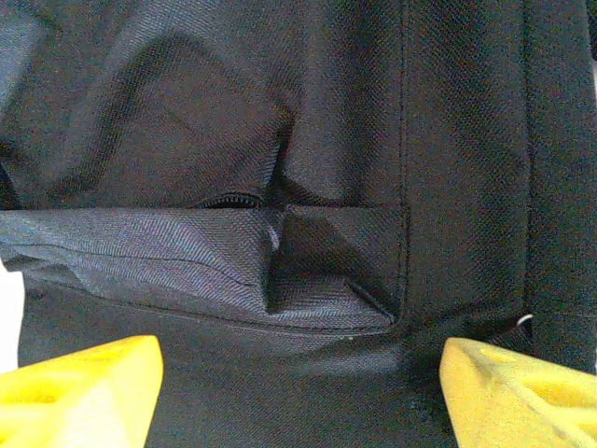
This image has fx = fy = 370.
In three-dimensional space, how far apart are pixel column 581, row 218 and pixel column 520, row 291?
0.026 m
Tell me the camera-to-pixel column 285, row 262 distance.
0.130 m
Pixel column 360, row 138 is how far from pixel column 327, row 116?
0.013 m
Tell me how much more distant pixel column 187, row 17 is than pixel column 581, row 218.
0.033 m
